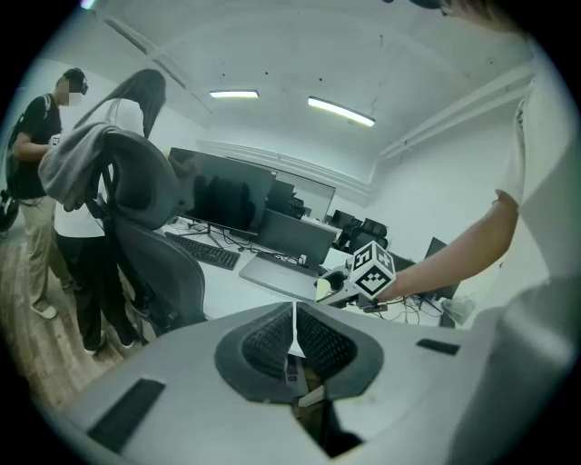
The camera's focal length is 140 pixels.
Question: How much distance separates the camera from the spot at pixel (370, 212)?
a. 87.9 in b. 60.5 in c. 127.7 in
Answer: c

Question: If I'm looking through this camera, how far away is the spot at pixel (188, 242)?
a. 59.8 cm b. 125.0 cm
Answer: a

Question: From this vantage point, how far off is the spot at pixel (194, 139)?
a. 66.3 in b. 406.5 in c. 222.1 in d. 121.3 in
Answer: d

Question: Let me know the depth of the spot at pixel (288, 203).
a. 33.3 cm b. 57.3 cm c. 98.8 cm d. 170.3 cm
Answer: c

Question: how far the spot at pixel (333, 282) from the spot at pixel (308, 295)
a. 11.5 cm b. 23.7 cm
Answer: b

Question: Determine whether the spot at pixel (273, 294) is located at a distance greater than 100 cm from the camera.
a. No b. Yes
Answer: a

